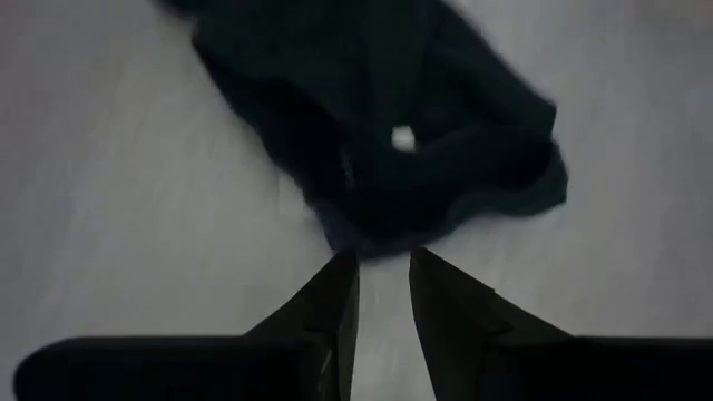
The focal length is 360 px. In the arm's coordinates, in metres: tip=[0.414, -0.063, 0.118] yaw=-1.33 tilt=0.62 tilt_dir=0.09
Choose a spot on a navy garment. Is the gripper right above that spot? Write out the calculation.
Navy garment: pixel (335, 70)
Going straight down, the gripper lands at: (358, 283)
Error right in the picture ≈ -0.016 m
Error up in the picture ≈ 0.111 m
Picture right, in the arm's axes = (cos(yaw), sin(yaw)) = (cos(-1.33), sin(-1.33)) = (0.238, -0.971)
Picture up, in the arm's axes = (-sin(yaw), cos(yaw)) = (0.971, 0.238)
Move = error right · picture right + error up · picture up = -0.016 · (0.238, -0.971) + 0.111 · (0.971, 0.238) = (0.104, 0.042) m
New position = tip + move = (0.414, -0.063) + (0.104, 0.042) = (0.518, -0.021) m
Length of the move = √(0.104² + 0.042²) = 0.112 m
Lined up (within 0.02 m)? 0.112 ≥ 0.02, so no
